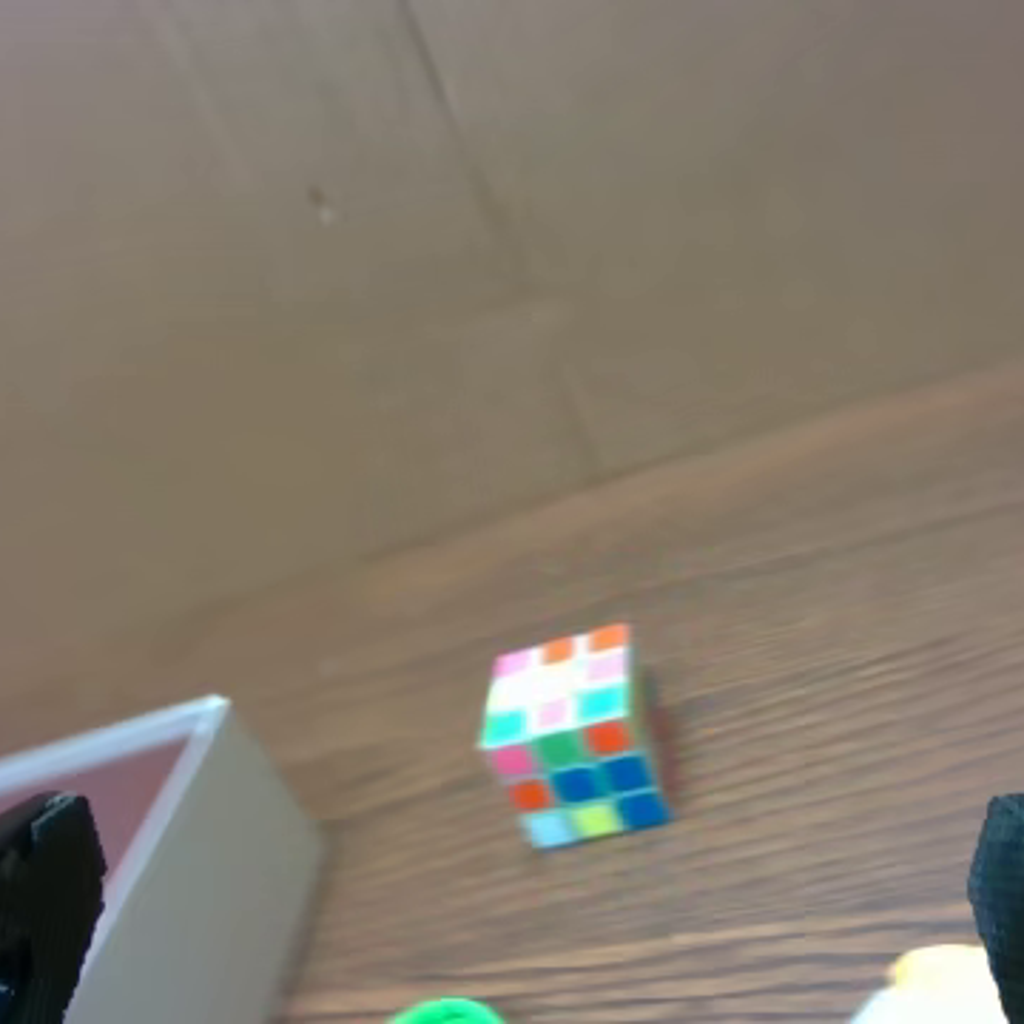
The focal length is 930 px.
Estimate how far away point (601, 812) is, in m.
0.347
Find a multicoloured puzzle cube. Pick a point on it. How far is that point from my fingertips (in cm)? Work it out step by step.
Where the fingertips would meet: pixel (522, 847), depth: about 9.5 cm
Multicoloured puzzle cube: pixel (567, 729), depth: about 33.0 cm
Ahead = object depth - fingertip depth = 33.0 - 9.5 = 23.5 cm
Right of the fingertips: about 1.6 cm
Down from the fingertips: about 4.4 cm
Total distance = sqrt(ahead^2 + right^2 + down^2) = sqrt(23.5^2 + 1.6^2 + 4.4^2) = 24.0 cm
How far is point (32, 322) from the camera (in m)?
0.640
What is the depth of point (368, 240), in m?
0.582
